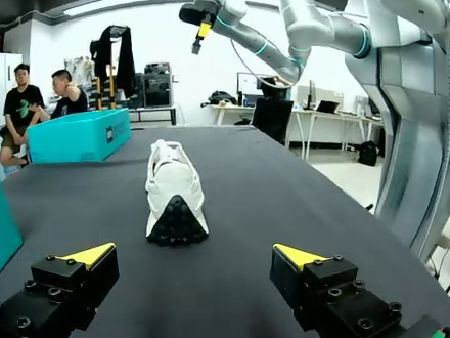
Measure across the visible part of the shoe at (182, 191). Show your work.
Real size ~ 7.9 cm
Edges: (147, 193), (203, 190)
Apparent size = sqrt((203 - 147)**2 + (193 - 190)**2) = 56 px
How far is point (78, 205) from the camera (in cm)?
39.0
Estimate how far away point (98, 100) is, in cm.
273.5
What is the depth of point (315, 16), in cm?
41.4
